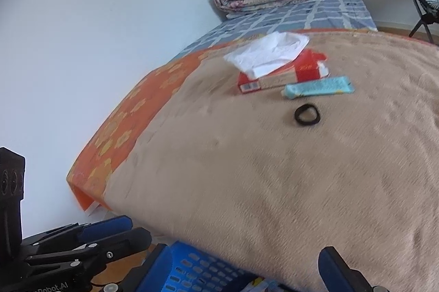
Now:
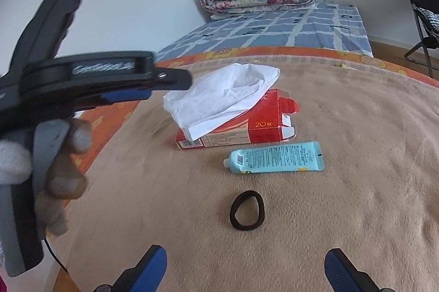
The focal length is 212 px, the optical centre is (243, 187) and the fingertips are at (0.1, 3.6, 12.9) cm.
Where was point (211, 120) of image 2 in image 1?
[267, 65]
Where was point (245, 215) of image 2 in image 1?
[306, 117]
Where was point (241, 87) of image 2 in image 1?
[284, 46]
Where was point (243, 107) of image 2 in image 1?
[289, 57]
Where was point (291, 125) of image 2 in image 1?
[325, 67]
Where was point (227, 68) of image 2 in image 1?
[271, 35]
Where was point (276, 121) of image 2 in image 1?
[314, 65]
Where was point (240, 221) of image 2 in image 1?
[304, 119]
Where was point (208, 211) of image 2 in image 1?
[275, 121]
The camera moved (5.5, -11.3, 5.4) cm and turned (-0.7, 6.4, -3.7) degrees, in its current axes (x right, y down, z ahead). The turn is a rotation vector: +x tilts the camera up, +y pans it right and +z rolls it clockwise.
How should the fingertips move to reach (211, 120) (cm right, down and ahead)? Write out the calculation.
Match in image 1: (267, 65)
Lens distortion: too large to triangulate
Depth ≈ 23.5 cm
Right of the camera ≈ -3.7 cm
Down from the camera ≈ -7.8 cm
From the fingertips = (right, down, depth) - fingertips = (-3.7, -7.8, 23.5) - (0.1, 3.6, 12.9) = (-3.8, -11.4, 10.6) cm
Is that point where the fingertips would close? no
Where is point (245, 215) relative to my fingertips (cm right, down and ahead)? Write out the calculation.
Match in image 1: (306, 117)
Lens distortion: small
Without the rotation = (306, 117) rotated by (0.7, -6.4, 3.7) degrees = (285, 119)
Shift in y = 119 - 215 = -96 px
Pixels from centre = 119 - 187 = -68 px
Depth = (focal length · move down - pixels from centre · move ahead) / shift = (212 · (-11.3) - (-68) · 5.4) / (-96) = (-2395.6 - (-367.2)) / (-96) = -2028.4 / (-96) = 21.1 cm
Right of the camera = (x - centre x) · depth / focal length = (245 - 243) · 21.1 / 212 = 0.2 cm
Down from the camera = (y - centre y) · depth / focal length = (215 - 187) · 21.1 / 212 = 2.8 cm
From the fingertips = (right, down, depth) - fingertips = (0.2, 2.8, 21.1) - (0.1, 3.6, 12.9) = (0.1, -0.8, 8.2) cm
Is that point where the fingertips would close? no
